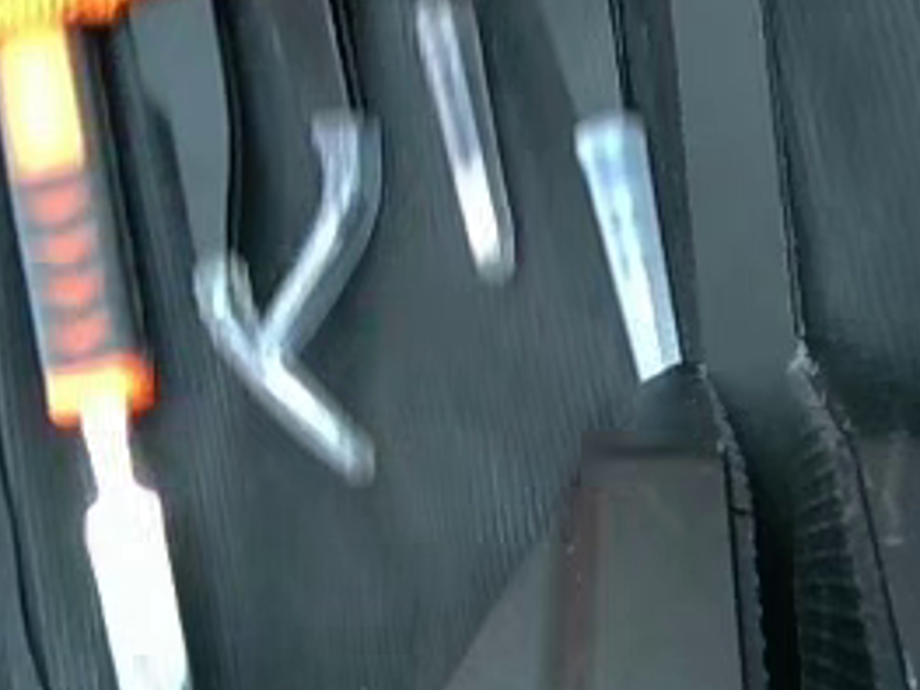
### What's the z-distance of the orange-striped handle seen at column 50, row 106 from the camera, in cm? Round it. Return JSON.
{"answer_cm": 13}

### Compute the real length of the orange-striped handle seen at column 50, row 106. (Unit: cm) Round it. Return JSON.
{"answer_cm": 4}

